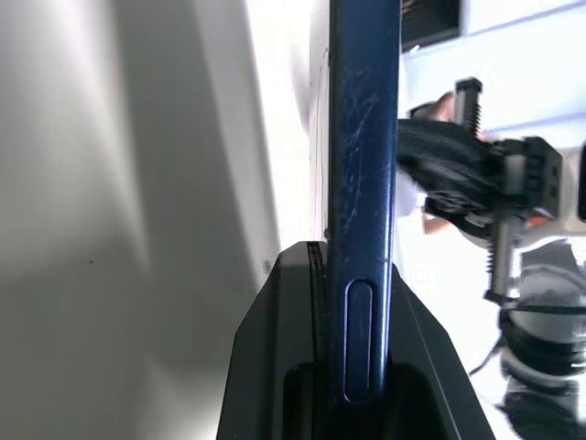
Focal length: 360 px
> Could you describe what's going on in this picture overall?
A black gripper is at the bottom of the view, with a scuffed, dark blue, shiny object seen edge-on in front of it. A smooth pale grey surface fills the left side, while the right side shows a bright, blurry background with black and silver mechanical parts.
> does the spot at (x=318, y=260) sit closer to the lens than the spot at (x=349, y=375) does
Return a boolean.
False
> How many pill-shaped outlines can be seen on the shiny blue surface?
There is one pill-shaped outline.
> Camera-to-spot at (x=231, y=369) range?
6.1 cm.
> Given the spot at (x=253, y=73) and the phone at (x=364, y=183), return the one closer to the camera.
The phone at (x=364, y=183).
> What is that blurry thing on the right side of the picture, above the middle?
Black and silver mechanical equipment with bolts
